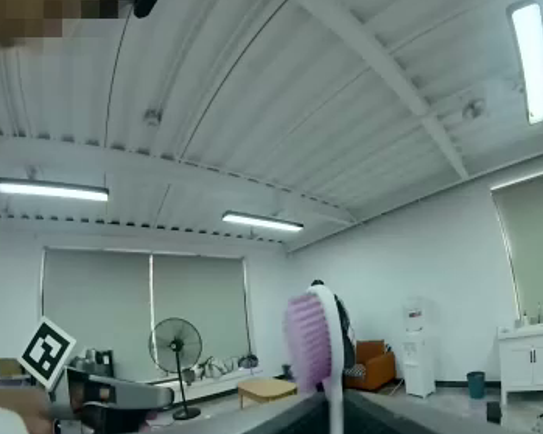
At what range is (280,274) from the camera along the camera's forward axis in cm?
490.2

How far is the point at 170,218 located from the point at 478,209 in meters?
4.25

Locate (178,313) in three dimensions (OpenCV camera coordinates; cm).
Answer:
(-163.7, 152.7, 377.4)

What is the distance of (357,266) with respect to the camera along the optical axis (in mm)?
3585

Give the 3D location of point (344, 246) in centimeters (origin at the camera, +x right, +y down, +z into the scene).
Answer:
(124.5, 48.3, 390.4)

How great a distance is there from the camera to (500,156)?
194.3 centimetres

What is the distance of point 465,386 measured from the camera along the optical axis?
5.476 feet

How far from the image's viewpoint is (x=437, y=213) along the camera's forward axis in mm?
2671

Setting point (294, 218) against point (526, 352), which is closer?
point (526, 352)

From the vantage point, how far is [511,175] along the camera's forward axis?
198.7 centimetres

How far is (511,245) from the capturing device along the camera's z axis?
5.969 feet

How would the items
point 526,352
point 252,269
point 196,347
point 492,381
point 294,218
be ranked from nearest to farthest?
point 526,352 → point 492,381 → point 196,347 → point 294,218 → point 252,269

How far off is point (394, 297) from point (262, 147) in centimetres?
260.8

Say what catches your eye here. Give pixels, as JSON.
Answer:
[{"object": "toothbrush", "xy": [315, 336]}]

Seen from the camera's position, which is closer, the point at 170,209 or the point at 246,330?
the point at 170,209

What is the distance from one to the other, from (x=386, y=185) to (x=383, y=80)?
1.70m

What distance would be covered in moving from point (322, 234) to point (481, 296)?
278.1 centimetres

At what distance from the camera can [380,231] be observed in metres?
3.38
